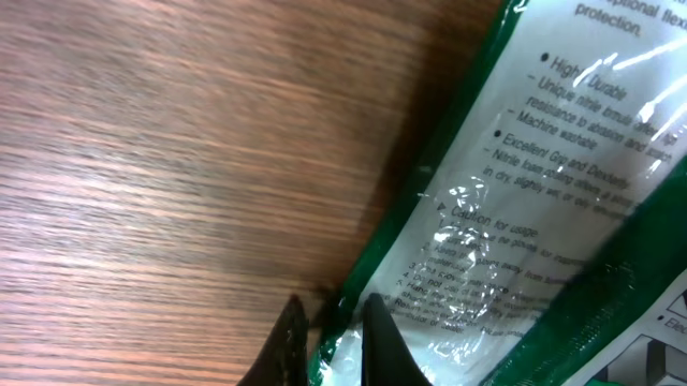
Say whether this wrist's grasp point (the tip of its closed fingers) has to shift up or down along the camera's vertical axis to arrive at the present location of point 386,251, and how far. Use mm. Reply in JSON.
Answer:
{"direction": "up", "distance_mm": 19}

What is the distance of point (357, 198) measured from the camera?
8.4cm

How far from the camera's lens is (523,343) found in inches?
4.08

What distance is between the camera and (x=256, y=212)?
8.3 centimetres

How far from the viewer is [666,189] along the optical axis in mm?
81

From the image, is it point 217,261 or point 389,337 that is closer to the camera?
point 389,337

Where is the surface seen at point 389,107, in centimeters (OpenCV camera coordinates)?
(0.9, -1.8, 7.5)

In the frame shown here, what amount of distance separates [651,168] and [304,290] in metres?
0.090

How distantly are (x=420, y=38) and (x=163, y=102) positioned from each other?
5.3 centimetres

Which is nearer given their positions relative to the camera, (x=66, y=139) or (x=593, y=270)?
(x=66, y=139)

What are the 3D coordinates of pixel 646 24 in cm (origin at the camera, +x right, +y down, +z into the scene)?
(5.9, -3.3, 6.7)

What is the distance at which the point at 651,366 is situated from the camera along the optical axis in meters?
0.097

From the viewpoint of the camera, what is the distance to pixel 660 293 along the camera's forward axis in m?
0.087

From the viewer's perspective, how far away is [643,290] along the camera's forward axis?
0.287 feet

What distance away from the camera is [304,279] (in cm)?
9.4

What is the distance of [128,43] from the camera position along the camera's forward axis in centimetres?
6.3

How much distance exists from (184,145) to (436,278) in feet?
0.226

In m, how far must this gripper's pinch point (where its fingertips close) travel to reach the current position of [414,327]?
0.022

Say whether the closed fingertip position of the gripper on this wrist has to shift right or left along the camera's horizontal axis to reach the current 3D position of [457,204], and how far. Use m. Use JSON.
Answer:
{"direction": "right", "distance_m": 0.028}

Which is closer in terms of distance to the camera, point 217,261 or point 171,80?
point 171,80

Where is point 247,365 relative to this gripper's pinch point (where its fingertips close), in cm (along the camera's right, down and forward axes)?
(-2.9, 2.0, 1.2)

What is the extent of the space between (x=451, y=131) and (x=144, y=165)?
6.7 centimetres

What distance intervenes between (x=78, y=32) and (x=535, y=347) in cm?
13.4

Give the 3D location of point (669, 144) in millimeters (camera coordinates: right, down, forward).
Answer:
(73, -11, 78)

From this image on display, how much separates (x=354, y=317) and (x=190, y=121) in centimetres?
6.6
